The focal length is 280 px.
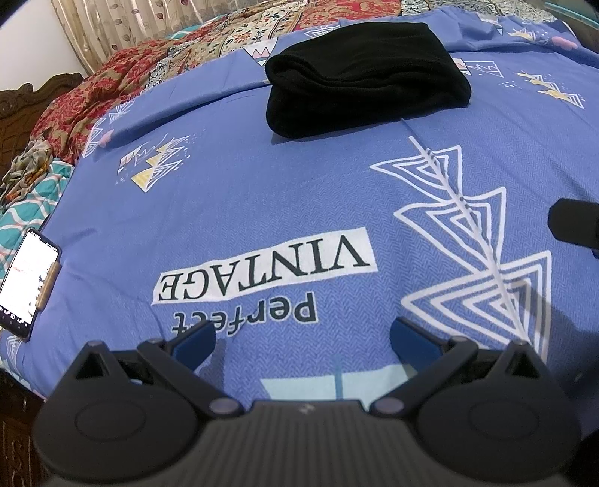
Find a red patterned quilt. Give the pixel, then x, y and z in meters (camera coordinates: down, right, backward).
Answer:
(112, 90), at (-0.545, -0.641, -0.636)

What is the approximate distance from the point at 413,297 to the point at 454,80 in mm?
239

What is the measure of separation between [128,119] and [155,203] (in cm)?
46.6

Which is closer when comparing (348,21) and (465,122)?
(465,122)

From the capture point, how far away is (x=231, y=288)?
7.09 inches

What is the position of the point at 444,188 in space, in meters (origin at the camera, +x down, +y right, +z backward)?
(-0.047, 0.098, -0.177)

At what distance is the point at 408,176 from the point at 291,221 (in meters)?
0.094

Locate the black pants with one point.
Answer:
[365,75]

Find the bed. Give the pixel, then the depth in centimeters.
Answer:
[261, 194], 22.9 centimeters

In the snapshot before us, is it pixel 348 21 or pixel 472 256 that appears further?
pixel 348 21

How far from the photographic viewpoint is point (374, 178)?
0.202 metres

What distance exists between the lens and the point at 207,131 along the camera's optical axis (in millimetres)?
365

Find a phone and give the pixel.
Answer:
[24,277]

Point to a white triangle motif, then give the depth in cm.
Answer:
(476,240), 14.6 cm

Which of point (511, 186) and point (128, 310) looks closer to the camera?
point (511, 186)

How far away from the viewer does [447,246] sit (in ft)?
0.495

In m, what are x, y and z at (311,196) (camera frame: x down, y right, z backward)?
(-0.045, 0.005, -0.210)

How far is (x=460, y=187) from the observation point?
0.567ft

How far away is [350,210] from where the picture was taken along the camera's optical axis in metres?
0.191

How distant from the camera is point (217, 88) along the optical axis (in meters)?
0.459

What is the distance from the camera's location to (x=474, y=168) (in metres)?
0.179

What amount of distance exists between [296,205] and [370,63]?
17.1 cm
